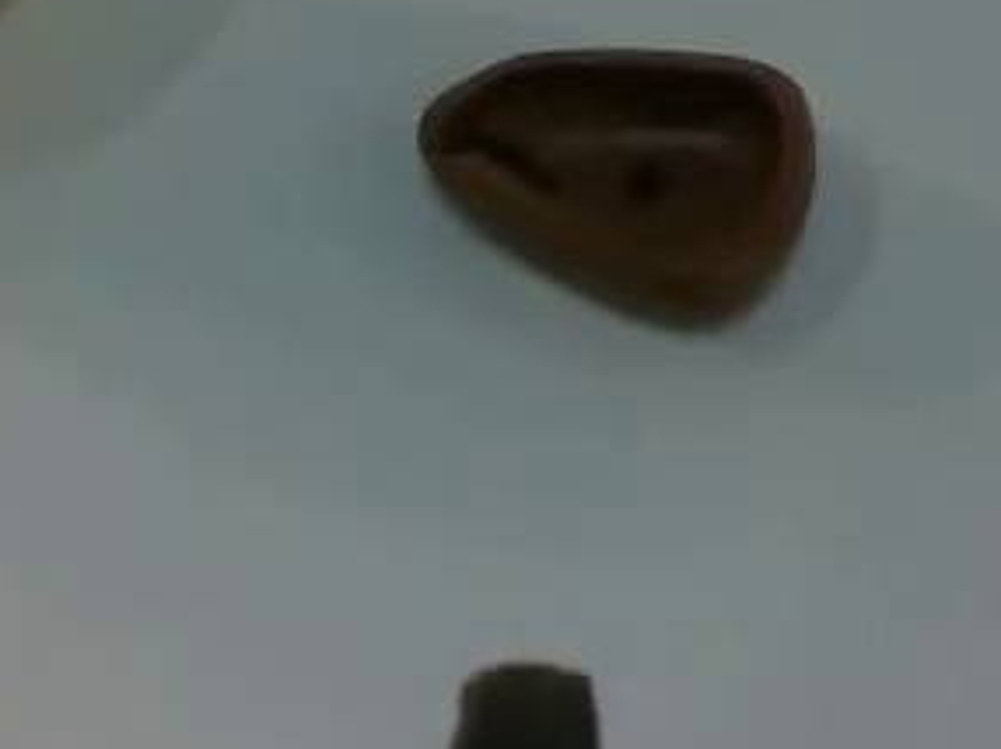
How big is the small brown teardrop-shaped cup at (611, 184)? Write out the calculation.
Real span: about 8.8 cm
Endpoints: (436, 177), (810, 194)
Apparent span = sqrt((810 - 436)^2 + (194 - 177)^2) = 374 px
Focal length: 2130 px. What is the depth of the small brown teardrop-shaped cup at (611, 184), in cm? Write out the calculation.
Distance = focal length * real span / apparent span = 2130 * 8.8 / 374 = 50.1 cm
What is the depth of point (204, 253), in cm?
51.1
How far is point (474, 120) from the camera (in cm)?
51.7
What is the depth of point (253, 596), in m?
0.45
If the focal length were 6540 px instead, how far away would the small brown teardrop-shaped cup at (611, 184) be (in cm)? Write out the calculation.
Distance = focal length * real span / apparent span = 6540 * 8.8 / 374 = 153.9 cm
